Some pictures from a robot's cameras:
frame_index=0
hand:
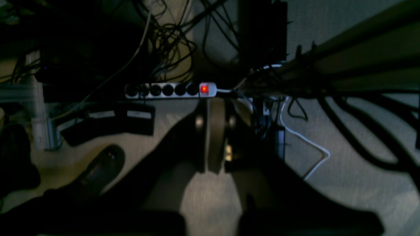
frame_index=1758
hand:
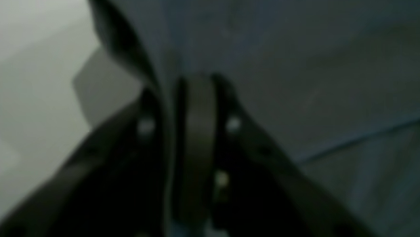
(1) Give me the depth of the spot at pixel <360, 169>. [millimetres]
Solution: 161 millimeters.
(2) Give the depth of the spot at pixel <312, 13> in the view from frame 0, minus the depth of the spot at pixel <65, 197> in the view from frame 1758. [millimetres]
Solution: 230 millimeters.
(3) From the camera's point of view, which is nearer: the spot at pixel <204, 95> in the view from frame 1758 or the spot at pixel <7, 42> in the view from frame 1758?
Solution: The spot at pixel <204, 95> in the view from frame 1758.
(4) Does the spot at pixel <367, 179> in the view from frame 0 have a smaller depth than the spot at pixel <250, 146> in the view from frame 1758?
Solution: No.
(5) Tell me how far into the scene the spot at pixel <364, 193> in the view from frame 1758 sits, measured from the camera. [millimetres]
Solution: 160 millimeters.
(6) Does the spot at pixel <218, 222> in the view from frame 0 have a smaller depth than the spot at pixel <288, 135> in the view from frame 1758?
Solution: No.
